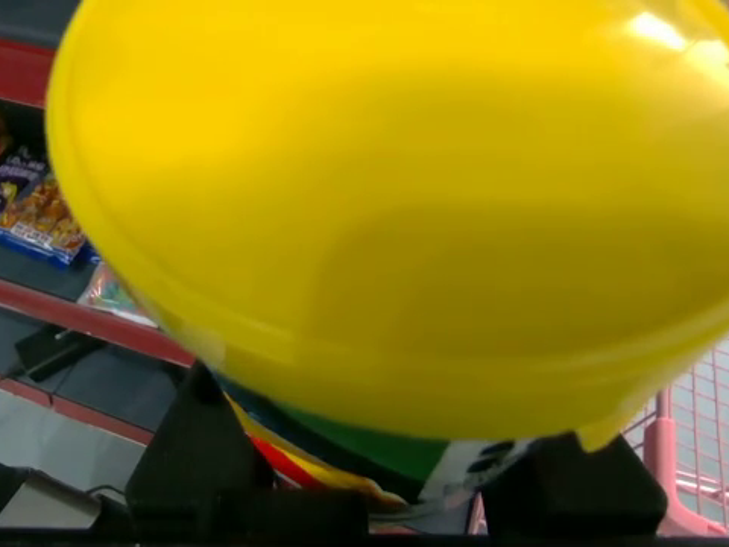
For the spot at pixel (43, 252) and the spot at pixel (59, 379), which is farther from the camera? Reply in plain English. The spot at pixel (59, 379), by depth.
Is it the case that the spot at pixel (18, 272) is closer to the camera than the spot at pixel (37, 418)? Yes
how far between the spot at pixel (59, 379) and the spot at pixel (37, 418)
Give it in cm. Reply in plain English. My estimate is 9.5 cm.
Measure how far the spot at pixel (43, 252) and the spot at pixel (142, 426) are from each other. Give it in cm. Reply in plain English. Roughly 45.3 cm in a straight line.
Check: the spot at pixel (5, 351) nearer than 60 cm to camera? No
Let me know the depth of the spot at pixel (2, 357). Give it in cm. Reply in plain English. Looks like 103.0 cm.
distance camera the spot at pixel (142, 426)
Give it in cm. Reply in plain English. About 99.4 cm from the camera.
